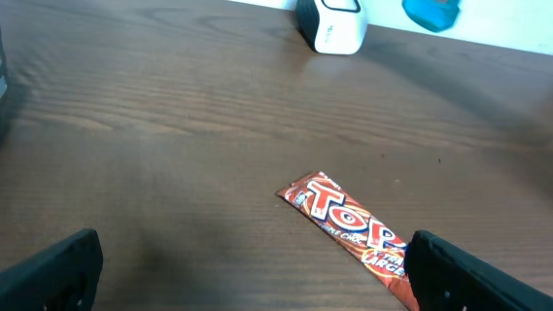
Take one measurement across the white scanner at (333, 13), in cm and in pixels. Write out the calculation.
Actual span ≈ 11.5 cm
Opposite edges: (295, 13), (363, 13)
Span in the image = 363 - 295 = 68 px
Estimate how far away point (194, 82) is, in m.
0.382
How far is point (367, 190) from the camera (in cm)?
31.8
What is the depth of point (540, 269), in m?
0.294
